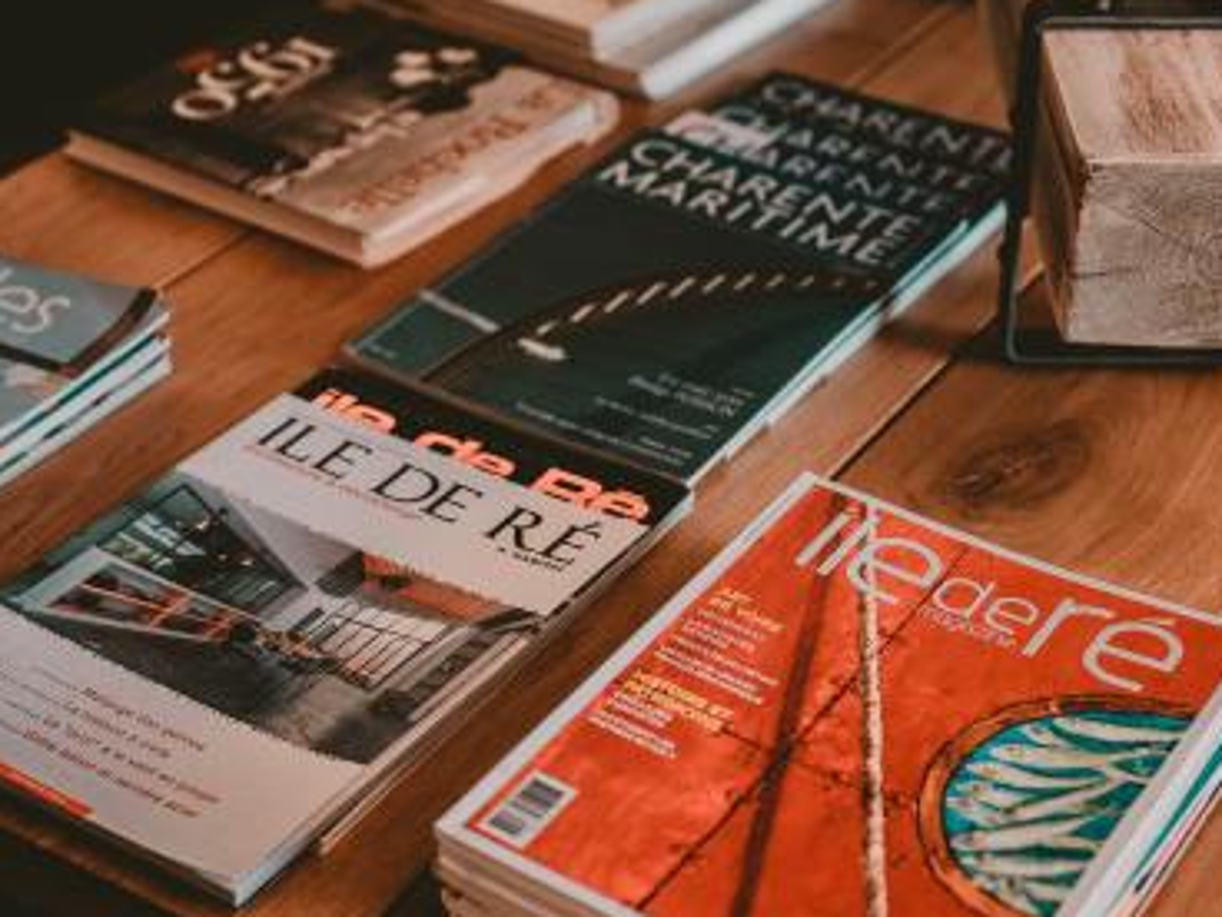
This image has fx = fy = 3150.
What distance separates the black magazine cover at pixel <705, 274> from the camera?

1.286 m

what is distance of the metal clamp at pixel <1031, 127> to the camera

1.219 m

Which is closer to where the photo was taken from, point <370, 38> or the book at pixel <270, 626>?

the book at pixel <270, 626>

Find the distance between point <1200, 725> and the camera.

1.007 m

